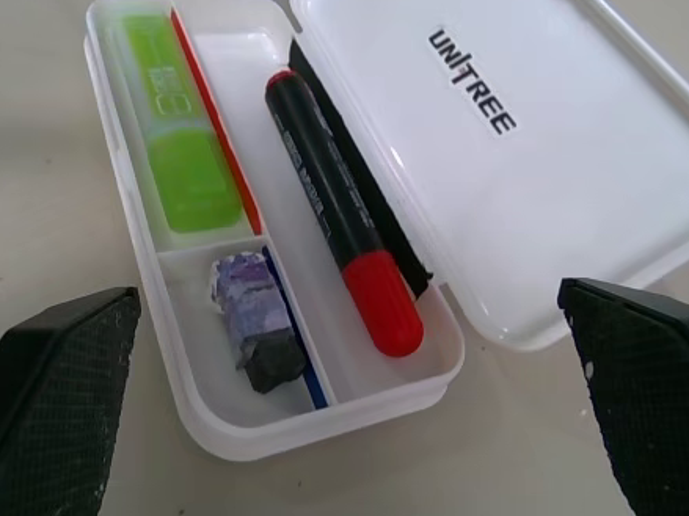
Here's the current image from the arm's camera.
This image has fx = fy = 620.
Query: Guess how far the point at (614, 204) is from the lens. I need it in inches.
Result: 7.6 inches
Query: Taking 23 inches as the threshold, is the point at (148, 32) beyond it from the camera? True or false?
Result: False
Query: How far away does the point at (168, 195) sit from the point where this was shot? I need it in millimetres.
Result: 213 millimetres
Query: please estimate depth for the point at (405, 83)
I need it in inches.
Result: 9.9 inches
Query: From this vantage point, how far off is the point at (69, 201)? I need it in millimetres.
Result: 213 millimetres
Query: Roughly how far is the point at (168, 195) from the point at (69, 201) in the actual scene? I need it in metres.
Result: 0.036 metres
